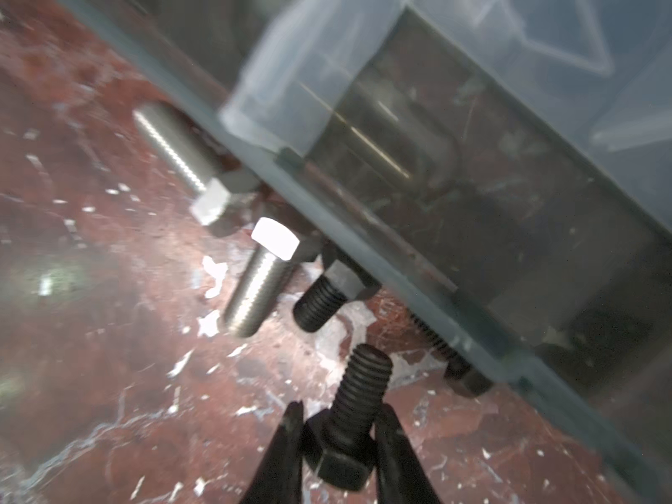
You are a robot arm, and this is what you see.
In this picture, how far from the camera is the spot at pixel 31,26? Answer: 11.6cm.
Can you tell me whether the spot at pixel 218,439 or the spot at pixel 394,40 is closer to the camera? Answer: The spot at pixel 394,40.
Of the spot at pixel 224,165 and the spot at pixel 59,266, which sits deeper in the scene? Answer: The spot at pixel 59,266.
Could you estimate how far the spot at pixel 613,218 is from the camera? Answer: 9.8cm.
